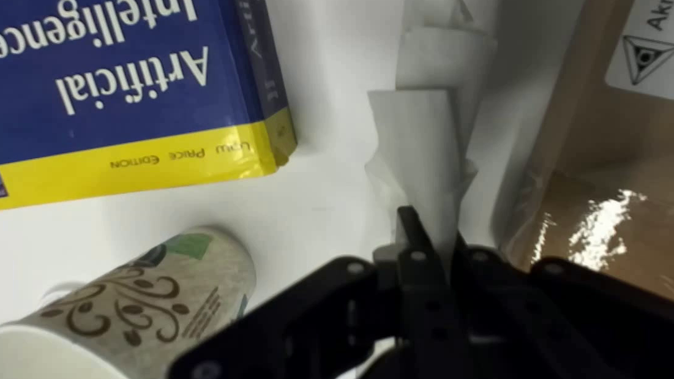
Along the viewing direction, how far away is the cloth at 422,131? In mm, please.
Roughly 151 mm.

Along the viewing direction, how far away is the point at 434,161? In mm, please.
Roughly 151 mm.

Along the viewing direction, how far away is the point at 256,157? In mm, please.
Roughly 199 mm.

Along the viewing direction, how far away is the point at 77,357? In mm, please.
Roughly 168 mm.

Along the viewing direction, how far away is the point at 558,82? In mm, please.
Roughly 196 mm.

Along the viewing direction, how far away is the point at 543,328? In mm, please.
Roughly 90 mm.

